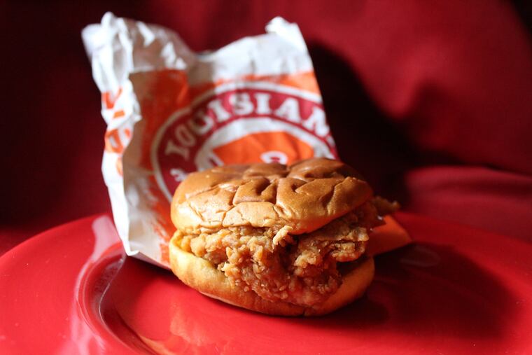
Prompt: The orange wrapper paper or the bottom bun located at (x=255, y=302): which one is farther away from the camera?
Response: orange wrapper paper

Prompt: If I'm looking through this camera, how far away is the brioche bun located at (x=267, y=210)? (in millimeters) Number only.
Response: 425

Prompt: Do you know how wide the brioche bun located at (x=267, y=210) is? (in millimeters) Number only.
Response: 107

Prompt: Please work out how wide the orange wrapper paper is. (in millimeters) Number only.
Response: 159

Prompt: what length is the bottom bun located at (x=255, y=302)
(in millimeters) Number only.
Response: 103

